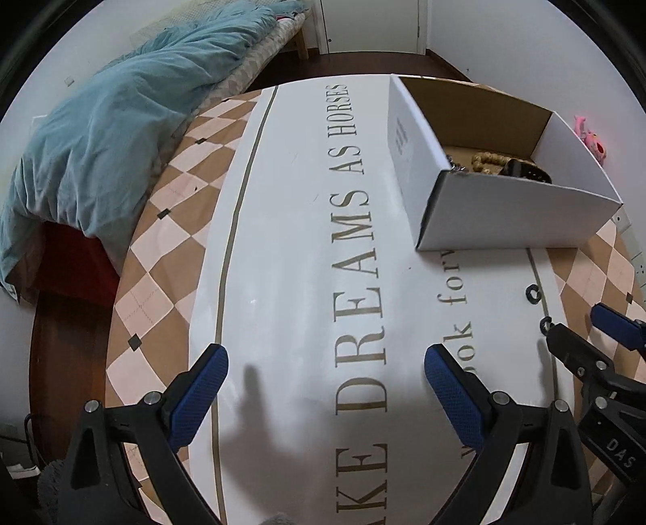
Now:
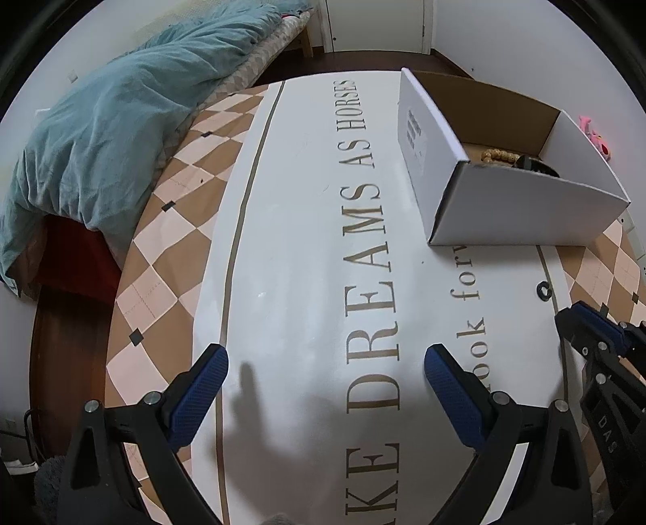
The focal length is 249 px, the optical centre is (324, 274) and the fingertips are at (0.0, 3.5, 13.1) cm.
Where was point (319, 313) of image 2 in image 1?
[309, 319]
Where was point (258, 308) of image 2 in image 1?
[250, 314]
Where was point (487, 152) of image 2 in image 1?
[477, 155]
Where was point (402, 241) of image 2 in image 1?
[390, 247]
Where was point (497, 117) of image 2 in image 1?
[488, 120]
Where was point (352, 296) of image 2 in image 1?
[340, 302]
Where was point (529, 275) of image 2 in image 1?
[518, 279]
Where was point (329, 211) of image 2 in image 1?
[318, 219]
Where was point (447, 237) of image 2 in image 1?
[434, 243]
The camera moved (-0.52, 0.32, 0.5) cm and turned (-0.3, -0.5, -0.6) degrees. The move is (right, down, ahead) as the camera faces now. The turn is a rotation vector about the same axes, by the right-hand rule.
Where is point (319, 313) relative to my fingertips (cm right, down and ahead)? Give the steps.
Match in image 1: (309, 319)
Lens distortion: small
Without the rotation = (309, 319) rotated by (0.3, 0.5, 0.6) degrees = (311, 317)
Disparity in x = 311 - 319 = -8 px, too small to triangulate
Depth by eye ≈ 13.8 cm
Right of the camera = (x - centre x) * depth / focal length = (319 - 324) * 13.8 / 249 = -0.3 cm
Down from the camera = (y - centre y) * depth / focal length = (313 - 274) * 13.8 / 249 = 2.2 cm
From the fingertips = (right, down, depth) - fingertips = (-0.3, 2.2, 13.8) - (0.0, 3.5, 13.1) = (-0.3, -1.3, 0.7) cm
Would the fingertips close on that exact spot? maybe
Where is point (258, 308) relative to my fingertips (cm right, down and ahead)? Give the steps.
Match in image 1: (250, 314)
Lens distortion: small
Without the rotation = (250, 314) rotated by (0.3, 0.5, 0.6) degrees = (252, 312)
Disparity in x = 252 - 258 = -6 px, too small to triangulate
Depth by eye ≈ 14.3 cm
Right of the camera = (x - centre x) * depth / focal length = (258 - 324) * 14.3 / 249 = -3.8 cm
Down from the camera = (y - centre y) * depth / focal length = (308 - 274) * 14.3 / 249 = 2.0 cm
From the fingertips = (right, down, depth) - fingertips = (-3.8, 2.0, 14.3) - (0.0, 3.5, 13.1) = (-3.8, -1.5, 1.2) cm
Would the fingertips close on that exact spot? no
